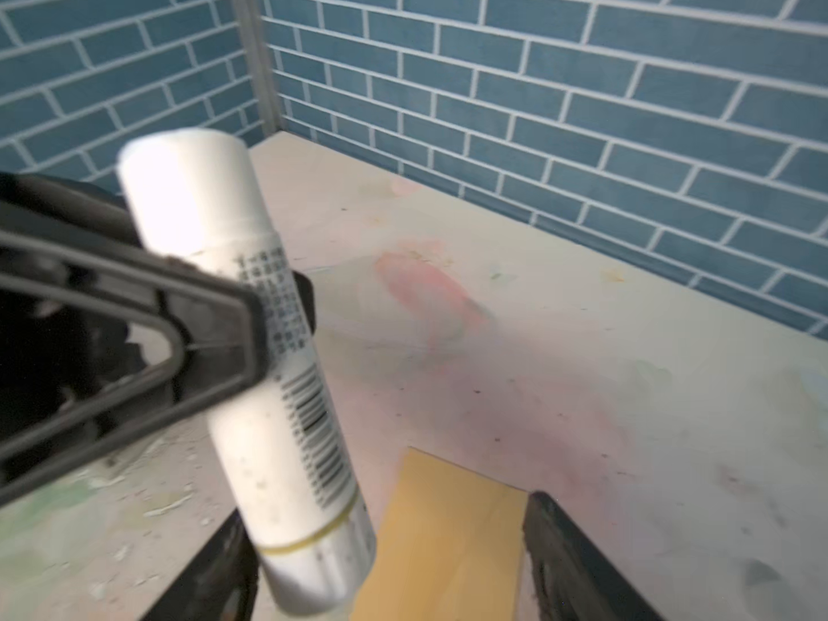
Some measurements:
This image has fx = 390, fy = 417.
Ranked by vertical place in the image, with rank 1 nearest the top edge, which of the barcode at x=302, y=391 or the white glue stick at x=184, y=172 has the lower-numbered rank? the white glue stick
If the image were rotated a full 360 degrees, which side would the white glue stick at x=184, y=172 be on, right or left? left
